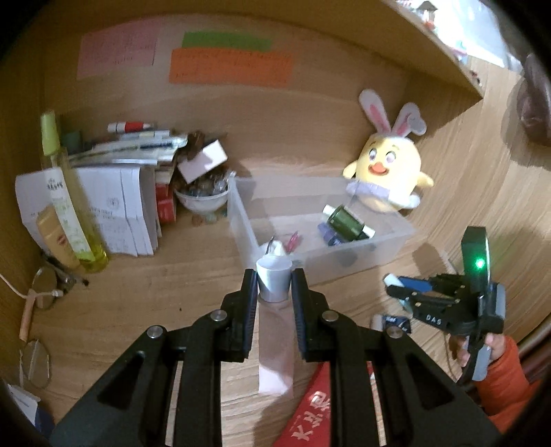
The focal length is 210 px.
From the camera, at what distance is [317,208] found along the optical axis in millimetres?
401

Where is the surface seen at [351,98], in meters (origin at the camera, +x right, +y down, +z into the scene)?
(0.164, -0.267, 0.379)

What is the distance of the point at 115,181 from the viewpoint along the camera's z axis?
182 mm

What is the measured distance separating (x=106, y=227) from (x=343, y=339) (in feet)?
0.961

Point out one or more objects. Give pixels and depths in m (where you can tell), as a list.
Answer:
- bowl (201, 201): 0.302 m
- silver cap (274, 283): 0.119 m
- tall yellow bottle (71, 206)
- clear plastic bin (389, 252)

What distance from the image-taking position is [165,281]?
0.236m

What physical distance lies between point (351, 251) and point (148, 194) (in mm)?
262

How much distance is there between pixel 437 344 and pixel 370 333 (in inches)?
10.81

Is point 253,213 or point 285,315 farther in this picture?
point 253,213

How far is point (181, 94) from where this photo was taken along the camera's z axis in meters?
0.276

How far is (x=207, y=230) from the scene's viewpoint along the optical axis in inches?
12.73

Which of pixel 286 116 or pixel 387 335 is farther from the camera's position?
pixel 286 116

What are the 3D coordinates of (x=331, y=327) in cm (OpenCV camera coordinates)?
(2.1, 4.0, 7.1)

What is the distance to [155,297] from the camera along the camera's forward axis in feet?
0.705

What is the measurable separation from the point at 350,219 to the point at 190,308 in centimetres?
27.0

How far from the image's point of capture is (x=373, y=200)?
366mm

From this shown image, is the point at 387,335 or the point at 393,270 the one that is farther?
the point at 393,270

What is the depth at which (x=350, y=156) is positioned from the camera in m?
0.480
